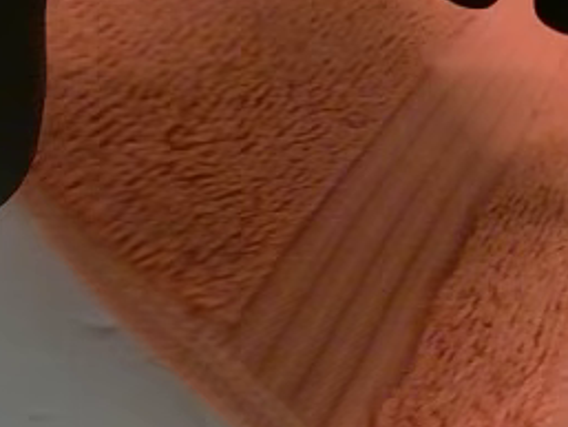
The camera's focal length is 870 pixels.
Tell me the distance from the viewpoint to pixel (175,235).
13.8 cm
How much is the distance from pixel (279,237) to pixel (339,328)?
1.8 cm
Give me the direct distance from pixel (219,326) to pixel (58,206).
3.0 cm
